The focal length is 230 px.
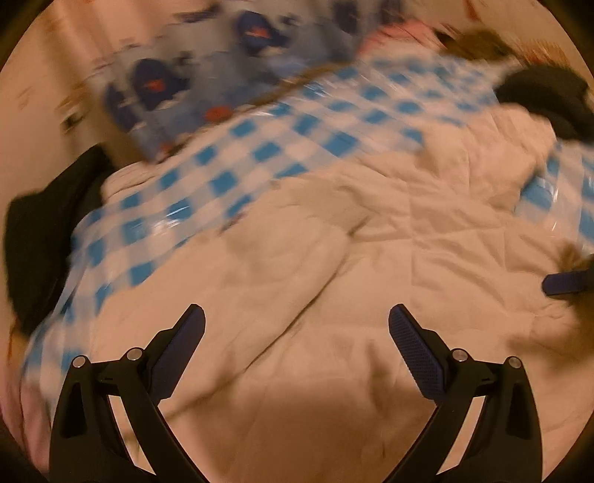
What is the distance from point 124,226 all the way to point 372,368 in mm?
507

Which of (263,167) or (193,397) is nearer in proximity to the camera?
(193,397)

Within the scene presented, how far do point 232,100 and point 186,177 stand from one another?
0.467m

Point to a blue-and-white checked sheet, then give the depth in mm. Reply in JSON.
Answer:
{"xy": [230, 178], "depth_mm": 436}

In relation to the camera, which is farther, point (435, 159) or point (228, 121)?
point (228, 121)

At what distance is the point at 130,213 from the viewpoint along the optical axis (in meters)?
0.419

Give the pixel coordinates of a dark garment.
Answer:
[41, 230]

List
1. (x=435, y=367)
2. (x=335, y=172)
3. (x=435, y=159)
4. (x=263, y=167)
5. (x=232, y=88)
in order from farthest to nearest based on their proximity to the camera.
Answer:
(x=232, y=88), (x=263, y=167), (x=335, y=172), (x=435, y=159), (x=435, y=367)

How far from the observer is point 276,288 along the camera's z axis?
22.3cm

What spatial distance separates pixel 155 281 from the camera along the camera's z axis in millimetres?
294

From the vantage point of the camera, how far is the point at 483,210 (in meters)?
0.165

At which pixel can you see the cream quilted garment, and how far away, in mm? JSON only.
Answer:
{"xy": [334, 268], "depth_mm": 211}

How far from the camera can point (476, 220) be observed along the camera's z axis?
16.1 centimetres

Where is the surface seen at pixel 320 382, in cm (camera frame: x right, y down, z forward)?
(1.8, 9.9, 14.1)

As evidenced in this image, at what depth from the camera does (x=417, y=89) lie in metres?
0.423

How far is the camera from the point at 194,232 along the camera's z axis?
38.4cm

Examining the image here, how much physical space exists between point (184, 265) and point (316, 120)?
0.387m

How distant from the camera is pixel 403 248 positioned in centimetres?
19.2

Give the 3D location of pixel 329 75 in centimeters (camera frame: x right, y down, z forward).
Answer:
(9.8, -47.7, 52.4)

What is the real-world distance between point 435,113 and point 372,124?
0.148 m

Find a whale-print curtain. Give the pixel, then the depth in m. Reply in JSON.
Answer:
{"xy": [208, 86], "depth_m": 0.657}
